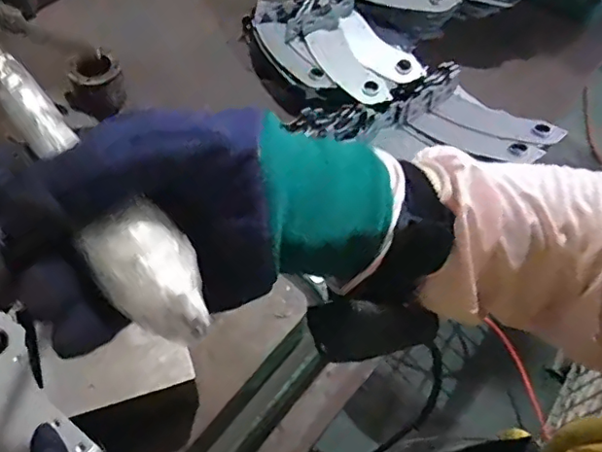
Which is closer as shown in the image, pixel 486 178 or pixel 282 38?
pixel 486 178

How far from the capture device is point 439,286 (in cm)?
29.3

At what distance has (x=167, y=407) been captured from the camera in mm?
528

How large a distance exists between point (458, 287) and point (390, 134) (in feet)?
1.725

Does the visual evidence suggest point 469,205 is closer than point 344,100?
Yes

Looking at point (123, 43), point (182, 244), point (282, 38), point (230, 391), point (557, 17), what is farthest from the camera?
point (557, 17)

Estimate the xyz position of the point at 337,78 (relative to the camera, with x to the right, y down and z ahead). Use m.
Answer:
(0.054, -0.222, 0.849)

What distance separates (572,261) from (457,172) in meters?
0.084

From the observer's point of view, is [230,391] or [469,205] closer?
[469,205]

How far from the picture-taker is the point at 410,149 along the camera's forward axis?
31.07 inches

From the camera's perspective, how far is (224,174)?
8.59 inches

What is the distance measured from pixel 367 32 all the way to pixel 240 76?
20.9 centimetres

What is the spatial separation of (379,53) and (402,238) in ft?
2.156

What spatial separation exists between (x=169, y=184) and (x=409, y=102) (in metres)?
0.663

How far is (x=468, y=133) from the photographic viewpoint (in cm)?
80.3

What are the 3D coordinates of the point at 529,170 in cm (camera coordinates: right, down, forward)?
(12.8, -3.1, 32.4)

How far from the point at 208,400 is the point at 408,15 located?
665 mm

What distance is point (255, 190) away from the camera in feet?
0.721

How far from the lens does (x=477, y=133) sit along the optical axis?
31.54 inches

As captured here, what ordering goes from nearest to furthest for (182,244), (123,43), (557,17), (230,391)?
(182,244), (230,391), (123,43), (557,17)

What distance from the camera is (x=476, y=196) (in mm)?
288

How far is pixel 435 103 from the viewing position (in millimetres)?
821

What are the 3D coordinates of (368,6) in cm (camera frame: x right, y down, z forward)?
(10.4, -34.8, 89.8)
